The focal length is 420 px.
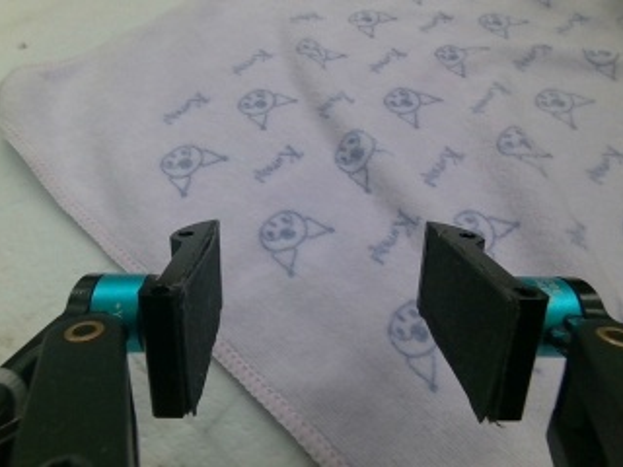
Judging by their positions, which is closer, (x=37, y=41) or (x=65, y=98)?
(x=65, y=98)

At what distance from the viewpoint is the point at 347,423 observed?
12.8cm

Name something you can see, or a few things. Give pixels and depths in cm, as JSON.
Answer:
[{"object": "towel", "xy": [372, 117], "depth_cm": 21.2}]

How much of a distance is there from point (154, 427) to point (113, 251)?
2.72 inches

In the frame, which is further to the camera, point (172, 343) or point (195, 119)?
point (195, 119)

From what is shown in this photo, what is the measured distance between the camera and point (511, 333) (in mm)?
72

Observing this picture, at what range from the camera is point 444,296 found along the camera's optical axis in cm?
9.5

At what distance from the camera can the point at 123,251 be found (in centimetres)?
16.0

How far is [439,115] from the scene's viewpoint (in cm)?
21.4

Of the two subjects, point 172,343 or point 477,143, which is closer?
point 172,343

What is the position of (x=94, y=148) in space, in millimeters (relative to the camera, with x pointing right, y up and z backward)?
(-103, 40, -192)

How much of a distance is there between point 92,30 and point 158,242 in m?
0.177

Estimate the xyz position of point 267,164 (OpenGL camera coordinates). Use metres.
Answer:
(-0.020, 0.031, -0.190)

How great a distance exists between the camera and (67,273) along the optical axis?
0.503 feet

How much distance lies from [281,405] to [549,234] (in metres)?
0.125

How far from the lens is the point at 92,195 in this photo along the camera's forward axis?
175mm

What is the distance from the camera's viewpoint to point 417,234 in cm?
17.1

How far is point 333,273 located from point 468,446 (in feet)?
0.226
